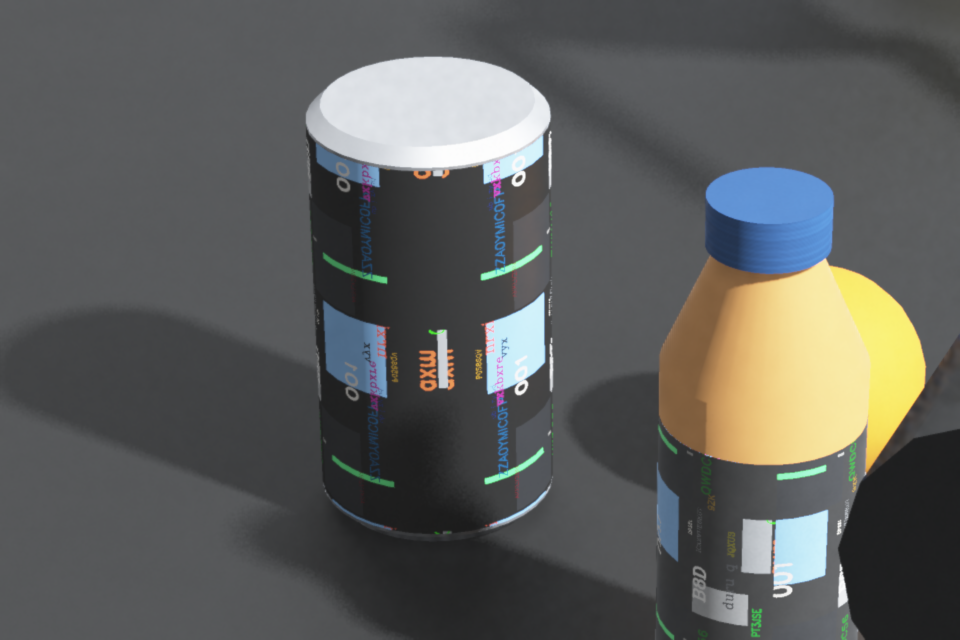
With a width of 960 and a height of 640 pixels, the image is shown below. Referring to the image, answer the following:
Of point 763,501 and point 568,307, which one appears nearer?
point 763,501

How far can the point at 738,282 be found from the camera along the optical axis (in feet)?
2.424

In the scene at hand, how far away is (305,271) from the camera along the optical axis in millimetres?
1023

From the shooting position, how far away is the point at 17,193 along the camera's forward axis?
1.077 metres

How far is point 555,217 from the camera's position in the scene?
1.054m

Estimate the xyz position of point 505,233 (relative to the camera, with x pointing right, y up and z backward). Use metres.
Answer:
(0.007, 0.023, -0.836)

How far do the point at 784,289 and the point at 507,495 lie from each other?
0.162 meters

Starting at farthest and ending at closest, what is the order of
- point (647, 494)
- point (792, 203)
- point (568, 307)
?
point (568, 307), point (647, 494), point (792, 203)

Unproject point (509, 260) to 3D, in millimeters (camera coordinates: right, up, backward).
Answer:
(8, 16, -841)

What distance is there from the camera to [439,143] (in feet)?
2.699

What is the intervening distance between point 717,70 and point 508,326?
0.331 metres

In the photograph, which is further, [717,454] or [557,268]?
[557,268]

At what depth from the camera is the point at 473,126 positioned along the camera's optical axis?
83.1 centimetres

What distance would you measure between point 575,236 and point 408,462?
19.8cm

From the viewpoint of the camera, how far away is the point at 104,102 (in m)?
1.142

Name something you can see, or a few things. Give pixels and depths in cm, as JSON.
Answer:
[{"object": "bottle", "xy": [760, 423], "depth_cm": 74.1}]

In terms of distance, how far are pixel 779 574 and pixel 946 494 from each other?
9.65 inches

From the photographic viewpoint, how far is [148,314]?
39.34 inches
